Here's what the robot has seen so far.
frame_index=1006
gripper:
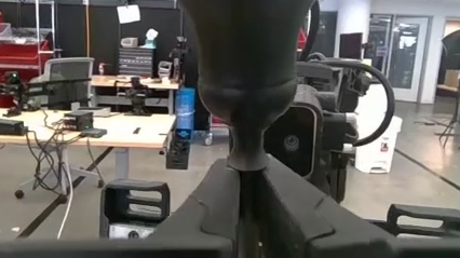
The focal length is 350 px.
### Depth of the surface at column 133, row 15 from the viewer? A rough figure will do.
roughly 15 feet

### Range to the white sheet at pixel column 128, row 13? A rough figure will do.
roughly 15 feet

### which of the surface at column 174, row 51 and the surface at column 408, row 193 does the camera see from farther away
the surface at column 174, row 51

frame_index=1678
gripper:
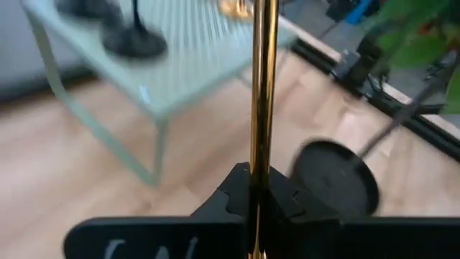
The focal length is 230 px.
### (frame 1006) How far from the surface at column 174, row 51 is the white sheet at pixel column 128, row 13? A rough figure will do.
roughly 3 feet

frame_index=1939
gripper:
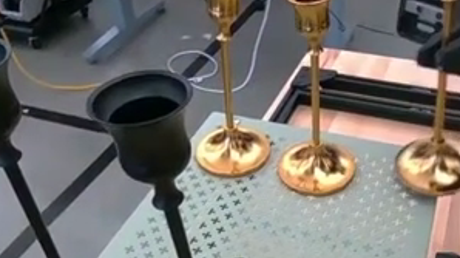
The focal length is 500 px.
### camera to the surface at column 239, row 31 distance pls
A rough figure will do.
roughly 9 feet

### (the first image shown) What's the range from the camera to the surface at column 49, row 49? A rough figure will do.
roughly 14 feet

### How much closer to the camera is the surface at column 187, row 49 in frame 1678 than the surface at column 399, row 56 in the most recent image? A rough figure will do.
7 feet

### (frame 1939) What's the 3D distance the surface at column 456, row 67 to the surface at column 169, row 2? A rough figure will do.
roughly 10 feet

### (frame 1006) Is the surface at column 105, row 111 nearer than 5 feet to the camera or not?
no

